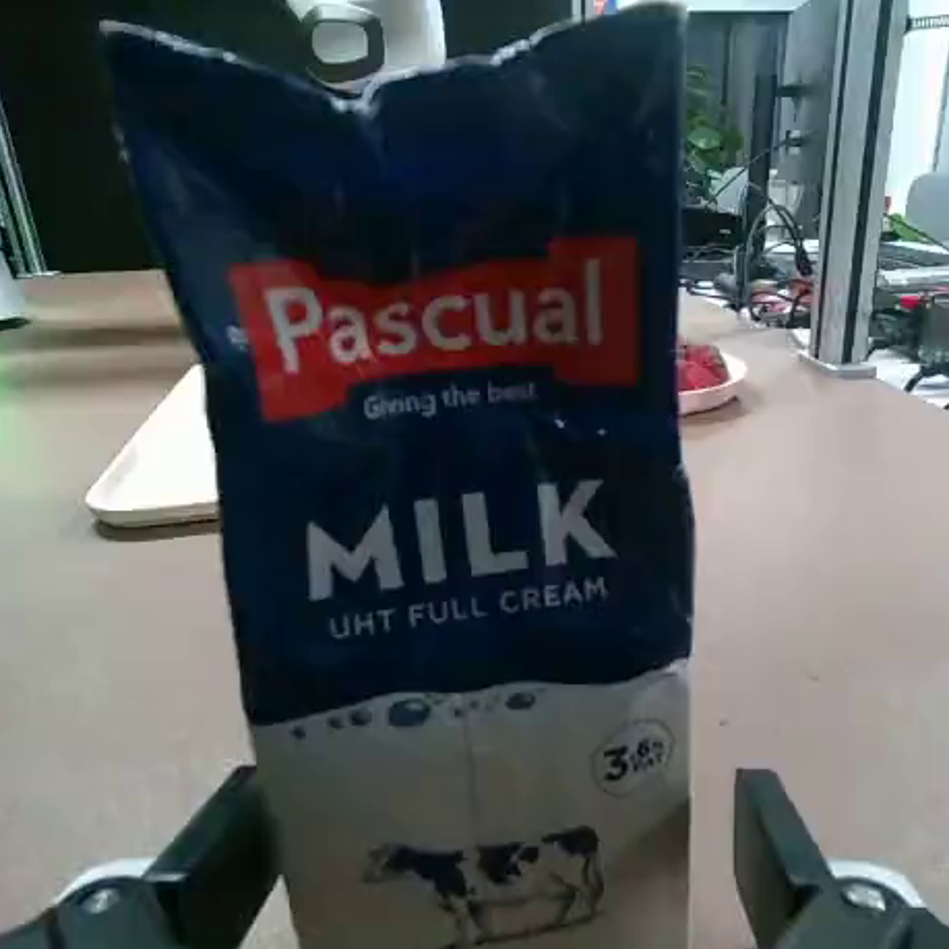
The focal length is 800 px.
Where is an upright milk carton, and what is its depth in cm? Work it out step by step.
Position in the image: (451, 515)
Opposite edges: (223, 503), (690, 495)
Span in pixels = sqrt((690 - 223)^2 + (503 - 495)^2) = 467 px
True span: about 6.5 cm
Distance = focal length * true span / span in pixels = 800 * 6.5 / 467 = 11.1 cm
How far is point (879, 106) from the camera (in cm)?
63.9
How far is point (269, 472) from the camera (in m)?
0.105
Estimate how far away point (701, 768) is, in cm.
25.9
